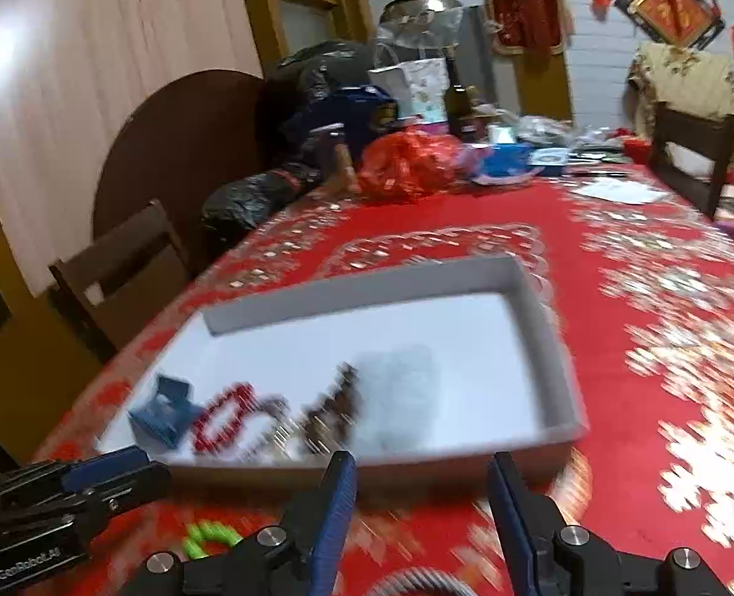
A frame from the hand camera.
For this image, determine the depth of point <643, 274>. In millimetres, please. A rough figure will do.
311 mm
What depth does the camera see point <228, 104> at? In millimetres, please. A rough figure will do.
1328 mm
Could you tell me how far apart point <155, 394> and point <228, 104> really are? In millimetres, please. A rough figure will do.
1390 mm
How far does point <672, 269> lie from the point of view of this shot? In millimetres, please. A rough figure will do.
305 mm
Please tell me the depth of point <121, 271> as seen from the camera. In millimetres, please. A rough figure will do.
878 mm
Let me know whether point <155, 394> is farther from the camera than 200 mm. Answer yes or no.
yes
